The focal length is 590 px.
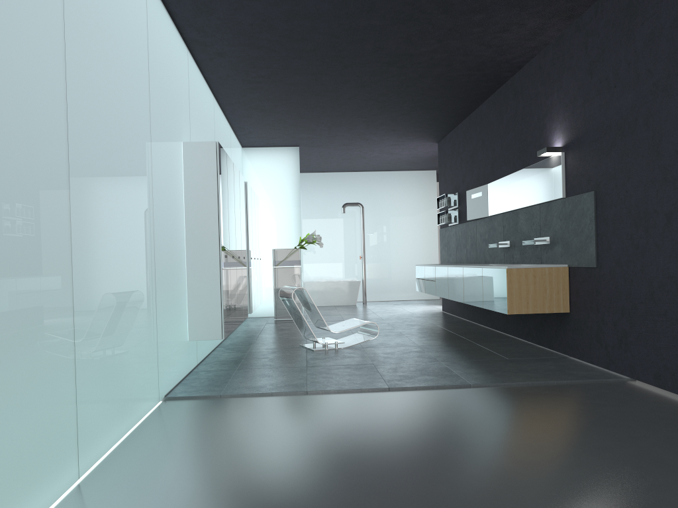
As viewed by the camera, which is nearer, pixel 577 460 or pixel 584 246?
pixel 577 460

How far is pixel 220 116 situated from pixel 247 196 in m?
1.37

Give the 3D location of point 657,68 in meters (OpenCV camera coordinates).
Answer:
(2.73, -1.70, 5.03)

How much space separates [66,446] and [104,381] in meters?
0.67

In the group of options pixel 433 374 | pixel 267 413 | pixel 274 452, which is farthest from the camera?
pixel 433 374

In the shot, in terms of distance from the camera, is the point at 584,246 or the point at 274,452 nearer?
the point at 274,452

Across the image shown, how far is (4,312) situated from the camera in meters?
2.58

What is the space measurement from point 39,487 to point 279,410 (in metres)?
2.21

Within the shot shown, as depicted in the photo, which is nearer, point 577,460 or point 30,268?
point 30,268

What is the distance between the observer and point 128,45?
15.0ft

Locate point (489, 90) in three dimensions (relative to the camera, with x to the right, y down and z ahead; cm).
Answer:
(234, -274, 911)

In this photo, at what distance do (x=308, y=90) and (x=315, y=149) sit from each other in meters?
4.62

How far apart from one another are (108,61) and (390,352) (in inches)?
191

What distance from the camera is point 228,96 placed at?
906 cm

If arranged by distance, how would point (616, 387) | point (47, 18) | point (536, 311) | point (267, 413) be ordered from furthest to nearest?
point (536, 311), point (616, 387), point (267, 413), point (47, 18)

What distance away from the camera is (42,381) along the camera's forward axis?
2.92 m

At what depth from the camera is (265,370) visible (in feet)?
21.5

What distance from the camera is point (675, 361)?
4892 millimetres

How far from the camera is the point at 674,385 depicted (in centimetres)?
492

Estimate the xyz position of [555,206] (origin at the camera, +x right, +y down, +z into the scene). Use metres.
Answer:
(2.61, -0.73, 7.10)

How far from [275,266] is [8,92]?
961 cm

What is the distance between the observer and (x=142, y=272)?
4782mm

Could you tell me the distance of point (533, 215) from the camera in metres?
7.77
